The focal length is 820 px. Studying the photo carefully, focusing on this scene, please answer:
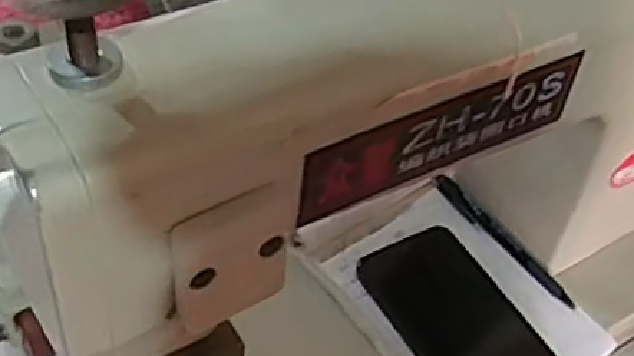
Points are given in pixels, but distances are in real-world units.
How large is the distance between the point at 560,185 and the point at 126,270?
1.038 feet

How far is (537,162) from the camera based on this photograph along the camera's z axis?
54.4 centimetres

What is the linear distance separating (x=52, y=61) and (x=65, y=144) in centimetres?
4.0

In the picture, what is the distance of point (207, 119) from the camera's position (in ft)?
0.996

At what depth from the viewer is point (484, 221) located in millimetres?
594

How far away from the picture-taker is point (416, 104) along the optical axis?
360mm

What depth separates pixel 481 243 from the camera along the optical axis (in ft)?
1.902

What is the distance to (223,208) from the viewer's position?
0.326 m

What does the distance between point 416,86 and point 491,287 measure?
237 millimetres

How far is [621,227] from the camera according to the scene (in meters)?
0.566

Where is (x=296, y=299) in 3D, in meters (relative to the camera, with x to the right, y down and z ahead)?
(-0.014, 0.080, 0.535)

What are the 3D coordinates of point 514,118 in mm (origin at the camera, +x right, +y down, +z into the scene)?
(97, -29, 413)

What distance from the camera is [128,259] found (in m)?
0.318

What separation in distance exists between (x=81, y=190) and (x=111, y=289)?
0.057 meters

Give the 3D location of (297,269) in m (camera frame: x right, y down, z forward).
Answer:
(-0.013, 0.061, 0.547)

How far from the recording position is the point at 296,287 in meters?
0.539

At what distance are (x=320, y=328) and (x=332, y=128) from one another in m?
0.222

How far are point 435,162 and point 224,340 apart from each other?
5.67 inches
